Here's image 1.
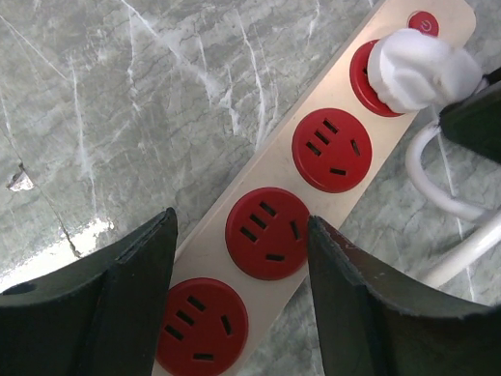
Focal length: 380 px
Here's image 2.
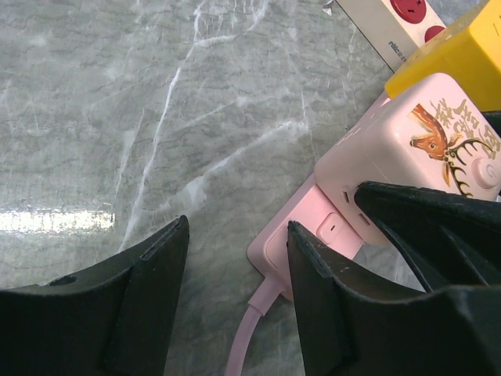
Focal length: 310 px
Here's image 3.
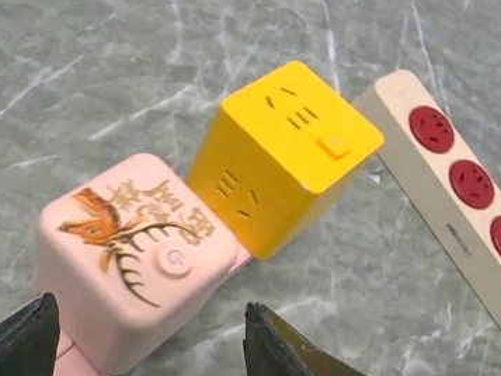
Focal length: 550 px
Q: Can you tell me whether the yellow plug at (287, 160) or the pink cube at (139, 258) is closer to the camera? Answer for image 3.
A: The pink cube is closer to the camera.
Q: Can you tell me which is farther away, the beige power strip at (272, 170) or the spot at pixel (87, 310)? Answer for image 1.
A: It would be the beige power strip at (272, 170).
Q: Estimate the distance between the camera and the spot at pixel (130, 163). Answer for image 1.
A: Roughly 17.1 centimeters from the viewpoint.
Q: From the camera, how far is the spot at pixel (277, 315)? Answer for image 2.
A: It's roughly 17.1 centimeters from the lens.
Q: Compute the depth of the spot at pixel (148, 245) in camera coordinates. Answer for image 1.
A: About 11.1 centimeters from the camera.
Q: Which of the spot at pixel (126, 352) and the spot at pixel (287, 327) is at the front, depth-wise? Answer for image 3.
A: the spot at pixel (287, 327)
